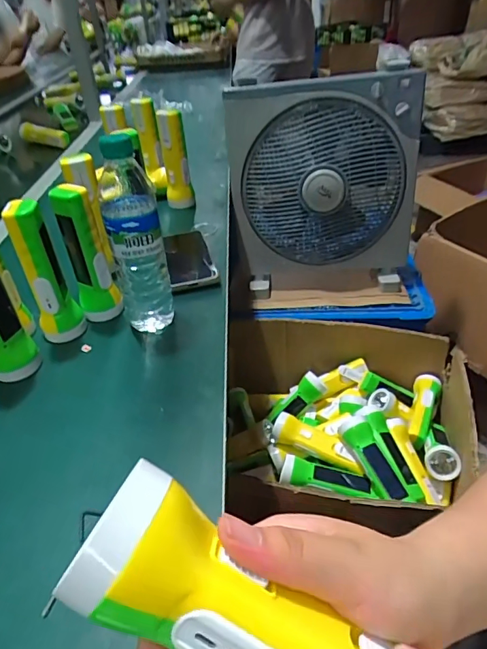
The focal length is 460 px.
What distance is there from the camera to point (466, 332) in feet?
3.640

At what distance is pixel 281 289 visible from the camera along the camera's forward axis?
3.355 ft

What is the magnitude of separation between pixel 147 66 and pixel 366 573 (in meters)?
2.386

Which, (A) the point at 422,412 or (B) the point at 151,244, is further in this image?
(A) the point at 422,412

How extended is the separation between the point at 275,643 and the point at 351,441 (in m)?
0.618

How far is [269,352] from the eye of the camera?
1010 millimetres

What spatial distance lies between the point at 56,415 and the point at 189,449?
0.487 feet

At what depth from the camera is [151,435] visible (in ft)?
1.443

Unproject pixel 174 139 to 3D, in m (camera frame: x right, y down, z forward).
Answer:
(-0.118, -0.316, 0.785)

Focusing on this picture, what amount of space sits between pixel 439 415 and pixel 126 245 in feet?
2.446

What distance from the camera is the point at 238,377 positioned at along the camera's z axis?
1036 mm

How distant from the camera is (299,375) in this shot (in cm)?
102.3

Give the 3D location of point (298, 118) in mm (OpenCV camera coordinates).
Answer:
(102, -384, 856)

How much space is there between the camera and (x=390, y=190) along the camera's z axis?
938 millimetres

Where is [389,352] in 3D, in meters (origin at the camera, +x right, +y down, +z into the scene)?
(0.302, 0.057, 0.948)

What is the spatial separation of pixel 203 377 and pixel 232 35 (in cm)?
225.3

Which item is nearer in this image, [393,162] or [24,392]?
[24,392]

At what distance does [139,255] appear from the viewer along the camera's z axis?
497mm

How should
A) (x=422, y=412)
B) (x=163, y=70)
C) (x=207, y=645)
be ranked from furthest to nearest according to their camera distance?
1. (x=163, y=70)
2. (x=422, y=412)
3. (x=207, y=645)

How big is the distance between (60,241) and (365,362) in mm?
668

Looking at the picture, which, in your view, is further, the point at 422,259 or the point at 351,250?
the point at 422,259

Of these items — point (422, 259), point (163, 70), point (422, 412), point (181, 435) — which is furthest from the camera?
point (163, 70)

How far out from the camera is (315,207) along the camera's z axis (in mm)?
925
